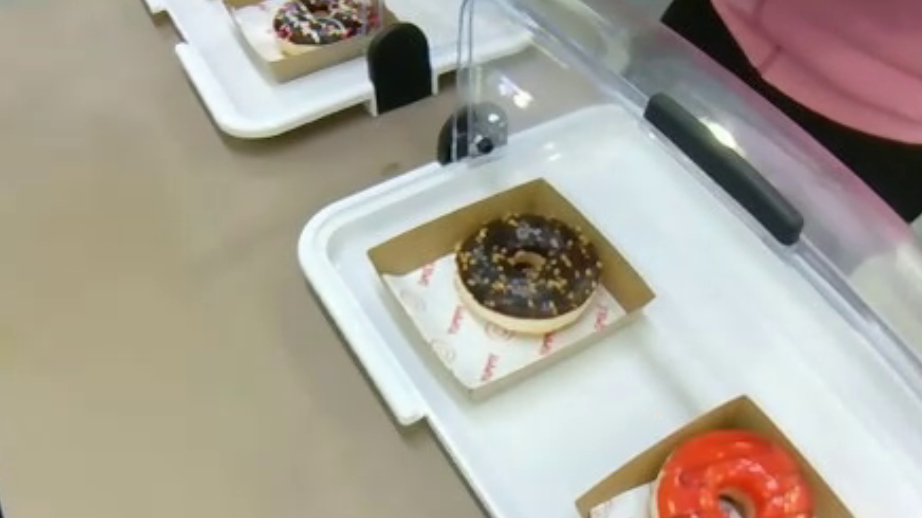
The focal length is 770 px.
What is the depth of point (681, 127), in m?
0.32
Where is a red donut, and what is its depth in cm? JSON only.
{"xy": [732, 504], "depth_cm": 41.7}
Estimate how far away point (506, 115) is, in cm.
54.1
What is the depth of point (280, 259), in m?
0.54
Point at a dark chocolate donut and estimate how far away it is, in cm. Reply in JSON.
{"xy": [525, 265], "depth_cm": 49.6}
